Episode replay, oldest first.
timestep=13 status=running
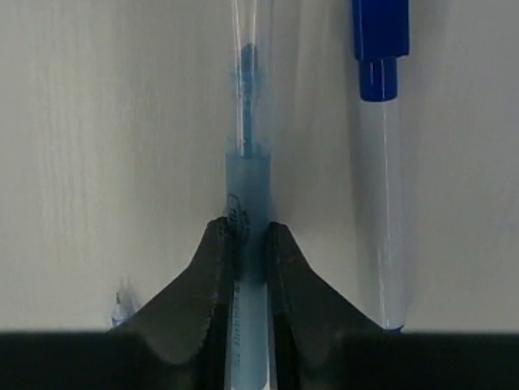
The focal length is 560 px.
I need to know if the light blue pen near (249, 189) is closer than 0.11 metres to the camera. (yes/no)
no
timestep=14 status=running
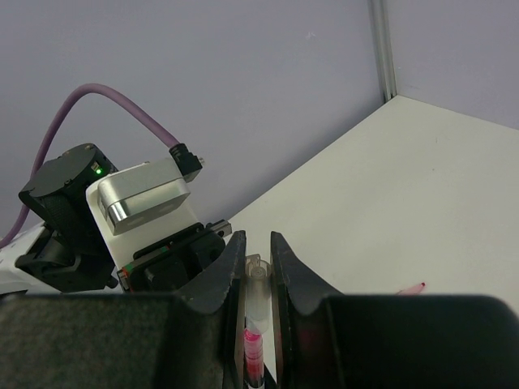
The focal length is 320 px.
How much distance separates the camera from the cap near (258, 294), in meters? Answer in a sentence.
In camera coordinates, the cap near (258, 294) has a depth of 0.125 metres.
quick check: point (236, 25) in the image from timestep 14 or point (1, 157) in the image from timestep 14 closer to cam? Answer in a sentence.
Comparing point (236, 25) in the image from timestep 14 and point (1, 157) in the image from timestep 14, the smaller distance from the camera belongs to point (1, 157) in the image from timestep 14.
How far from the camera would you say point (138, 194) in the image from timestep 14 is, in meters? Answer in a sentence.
The z-distance from the camera to point (138, 194) in the image from timestep 14 is 0.161 metres.
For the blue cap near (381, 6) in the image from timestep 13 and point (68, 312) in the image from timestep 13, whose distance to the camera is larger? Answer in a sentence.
Checking the blue cap near (381, 6) in the image from timestep 13 against point (68, 312) in the image from timestep 13, the farther from the camera turns out to be point (68, 312) in the image from timestep 13.
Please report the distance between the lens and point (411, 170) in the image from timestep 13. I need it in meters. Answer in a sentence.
The range from the camera to point (411, 170) in the image from timestep 13 is 0.144 metres.
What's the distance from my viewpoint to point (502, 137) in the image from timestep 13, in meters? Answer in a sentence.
The camera is separated from point (502, 137) in the image from timestep 13 by 0.139 metres.
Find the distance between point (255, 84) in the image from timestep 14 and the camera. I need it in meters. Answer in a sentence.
From where the picture was taken, point (255, 84) in the image from timestep 14 is about 0.708 metres away.
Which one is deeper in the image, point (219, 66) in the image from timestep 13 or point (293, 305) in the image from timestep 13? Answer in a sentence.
For point (293, 305) in the image from timestep 13 versus point (219, 66) in the image from timestep 13, the deeper object is point (219, 66) in the image from timestep 13.
